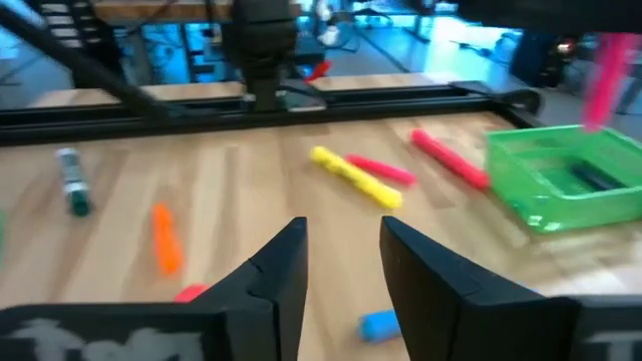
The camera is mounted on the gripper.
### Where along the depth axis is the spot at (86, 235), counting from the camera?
Roughly 295 millimeters.

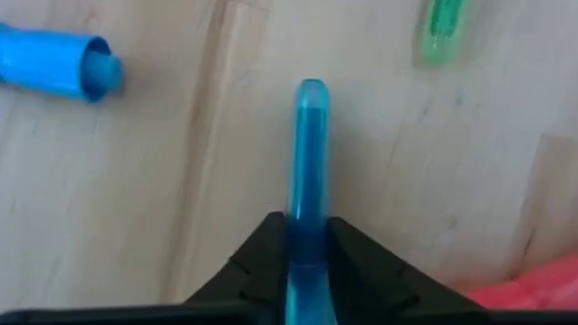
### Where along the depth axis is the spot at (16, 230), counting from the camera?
Roughly 102 millimeters.

